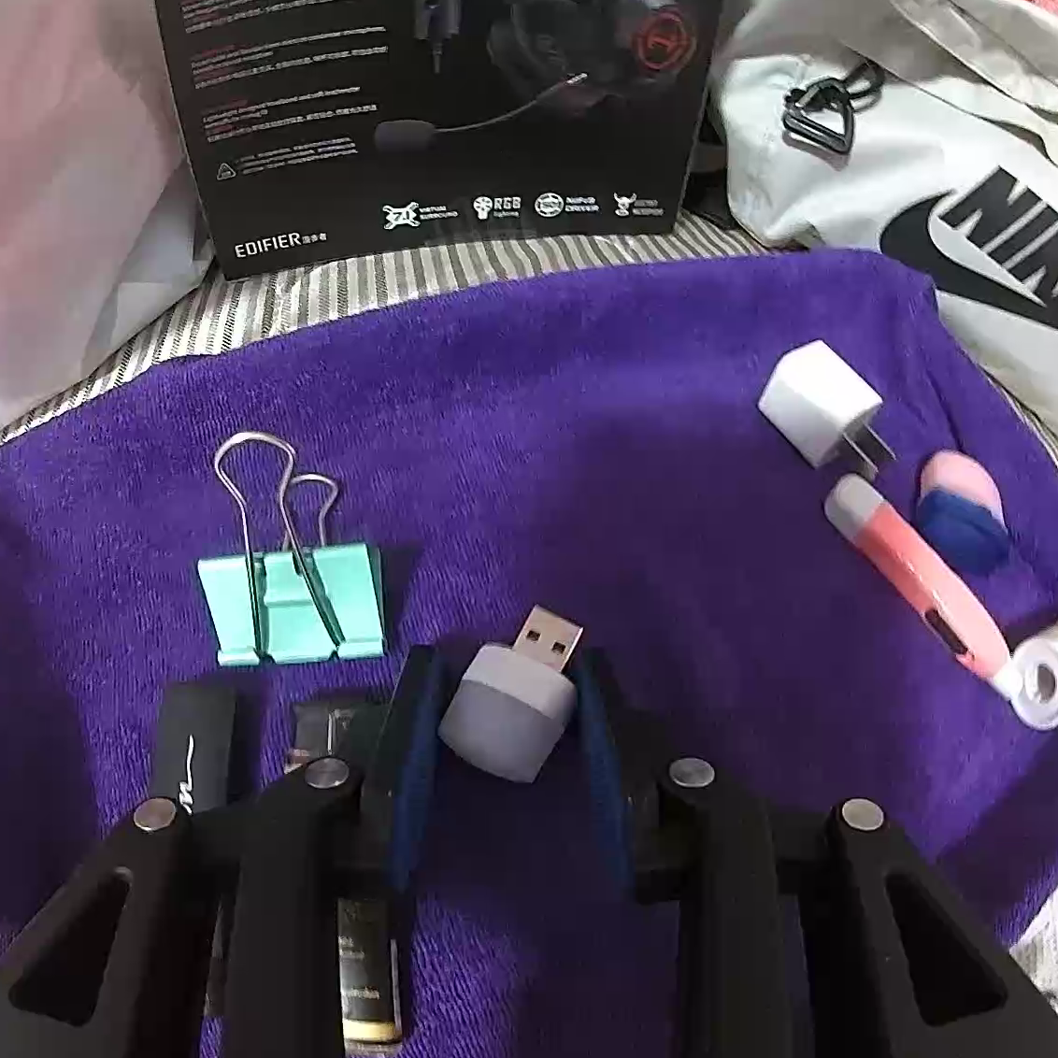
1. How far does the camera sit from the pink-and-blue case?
Somewhere near 134 mm.
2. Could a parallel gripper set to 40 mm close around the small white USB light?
Yes
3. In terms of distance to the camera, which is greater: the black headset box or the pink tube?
The black headset box is further away.
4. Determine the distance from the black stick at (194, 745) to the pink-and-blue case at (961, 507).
I get 214 mm.
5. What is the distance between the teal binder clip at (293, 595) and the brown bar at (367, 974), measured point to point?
Roughly 83 mm.
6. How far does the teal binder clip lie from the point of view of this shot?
That's 120 mm.
